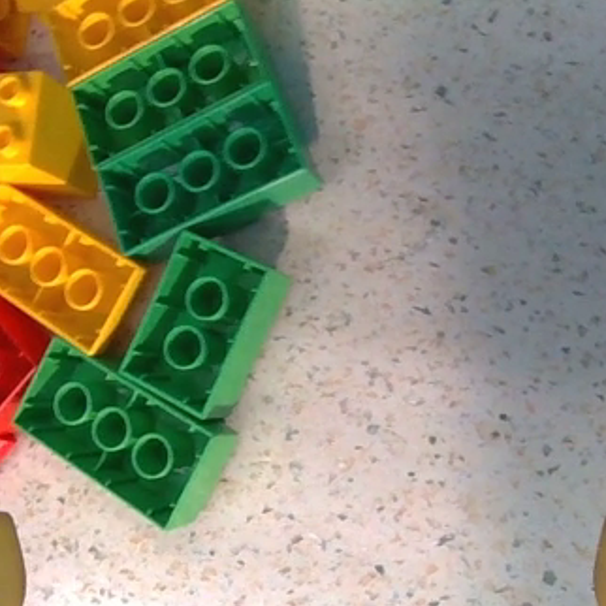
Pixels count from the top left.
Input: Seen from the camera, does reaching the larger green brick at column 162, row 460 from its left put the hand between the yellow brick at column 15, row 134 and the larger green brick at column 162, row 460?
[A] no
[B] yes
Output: [B]
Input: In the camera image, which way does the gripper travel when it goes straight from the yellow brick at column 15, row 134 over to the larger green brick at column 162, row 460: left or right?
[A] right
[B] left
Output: [A]
